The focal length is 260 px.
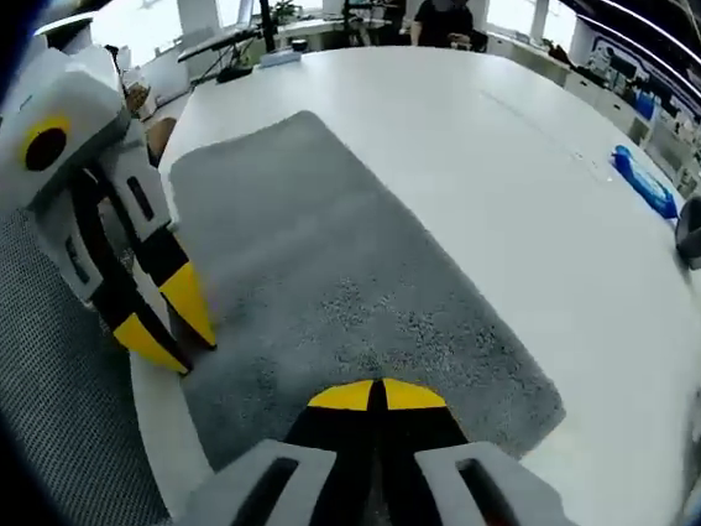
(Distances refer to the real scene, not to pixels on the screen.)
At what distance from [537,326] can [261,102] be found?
0.463 m

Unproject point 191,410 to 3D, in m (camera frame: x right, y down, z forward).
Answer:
(-0.097, 0.087, 0.116)

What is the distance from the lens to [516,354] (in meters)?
0.123

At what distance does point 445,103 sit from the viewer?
32.4cm

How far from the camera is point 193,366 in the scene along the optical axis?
13.1 cm

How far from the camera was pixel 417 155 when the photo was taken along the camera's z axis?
9.41 inches

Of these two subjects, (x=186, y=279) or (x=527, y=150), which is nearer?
(x=186, y=279)

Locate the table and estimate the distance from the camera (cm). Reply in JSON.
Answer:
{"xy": [517, 136], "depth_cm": 27.4}

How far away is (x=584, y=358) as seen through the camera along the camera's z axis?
119 mm

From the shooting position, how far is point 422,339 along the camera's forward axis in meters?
0.135

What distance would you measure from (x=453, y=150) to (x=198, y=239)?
26.1cm

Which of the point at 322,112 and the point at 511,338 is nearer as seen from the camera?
the point at 511,338

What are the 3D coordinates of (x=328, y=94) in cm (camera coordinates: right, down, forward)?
(-3.9, -26.1, 34.5)

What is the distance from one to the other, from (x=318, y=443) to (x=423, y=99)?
1.369 ft

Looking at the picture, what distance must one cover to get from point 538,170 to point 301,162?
0.866ft

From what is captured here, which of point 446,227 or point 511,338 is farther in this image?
point 446,227

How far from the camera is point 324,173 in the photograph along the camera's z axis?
0.726ft

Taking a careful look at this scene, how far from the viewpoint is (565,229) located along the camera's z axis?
182mm
